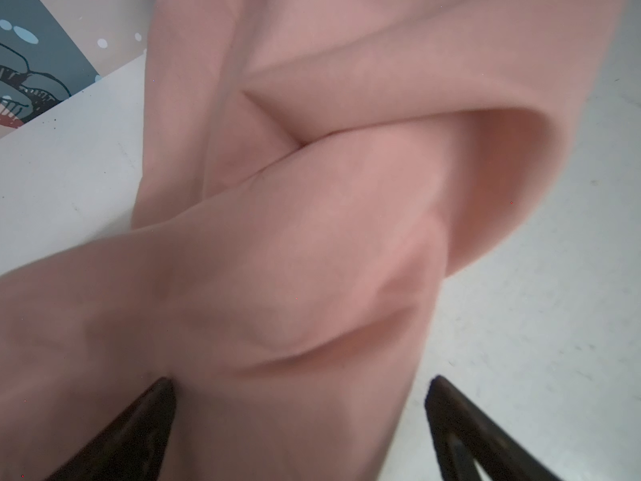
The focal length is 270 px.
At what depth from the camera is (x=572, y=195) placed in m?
0.189

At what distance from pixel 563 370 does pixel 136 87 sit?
38.6 cm

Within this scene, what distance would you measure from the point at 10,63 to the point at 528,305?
1.470ft

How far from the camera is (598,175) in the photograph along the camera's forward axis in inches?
7.65

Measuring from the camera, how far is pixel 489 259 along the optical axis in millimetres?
175

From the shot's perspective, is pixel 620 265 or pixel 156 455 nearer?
pixel 156 455

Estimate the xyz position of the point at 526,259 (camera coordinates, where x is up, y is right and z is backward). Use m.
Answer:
(-0.011, 0.122, -0.174)

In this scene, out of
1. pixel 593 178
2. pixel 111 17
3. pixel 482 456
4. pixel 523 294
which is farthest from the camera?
pixel 111 17

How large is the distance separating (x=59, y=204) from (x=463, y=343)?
306mm

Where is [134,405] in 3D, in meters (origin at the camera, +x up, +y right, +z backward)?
(-0.044, -0.053, -0.074)

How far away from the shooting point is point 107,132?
0.231 metres

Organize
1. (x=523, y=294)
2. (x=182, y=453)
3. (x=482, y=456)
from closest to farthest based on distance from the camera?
(x=482, y=456) → (x=182, y=453) → (x=523, y=294)

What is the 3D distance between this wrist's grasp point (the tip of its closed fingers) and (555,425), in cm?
13.3

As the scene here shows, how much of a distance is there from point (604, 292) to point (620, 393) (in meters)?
0.048

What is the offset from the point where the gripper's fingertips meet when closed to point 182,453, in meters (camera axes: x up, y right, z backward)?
(-0.026, -0.044, -0.004)

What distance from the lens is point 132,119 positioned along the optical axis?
237 mm

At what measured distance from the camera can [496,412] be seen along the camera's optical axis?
14.4cm

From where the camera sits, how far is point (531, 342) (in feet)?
0.511

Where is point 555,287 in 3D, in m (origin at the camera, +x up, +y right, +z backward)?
(-0.025, 0.133, -0.167)

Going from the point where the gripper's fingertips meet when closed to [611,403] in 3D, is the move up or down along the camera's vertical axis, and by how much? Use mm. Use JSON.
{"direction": "down", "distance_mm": 25}

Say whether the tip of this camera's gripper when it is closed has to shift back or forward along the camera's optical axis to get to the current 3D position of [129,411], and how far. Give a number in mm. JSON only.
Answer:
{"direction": "back", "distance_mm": 23}

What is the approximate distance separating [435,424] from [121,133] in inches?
11.73

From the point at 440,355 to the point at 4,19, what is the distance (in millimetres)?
415

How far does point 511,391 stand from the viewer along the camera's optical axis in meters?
0.147

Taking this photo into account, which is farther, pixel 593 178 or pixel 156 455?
pixel 593 178

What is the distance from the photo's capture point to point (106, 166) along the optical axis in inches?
8.49
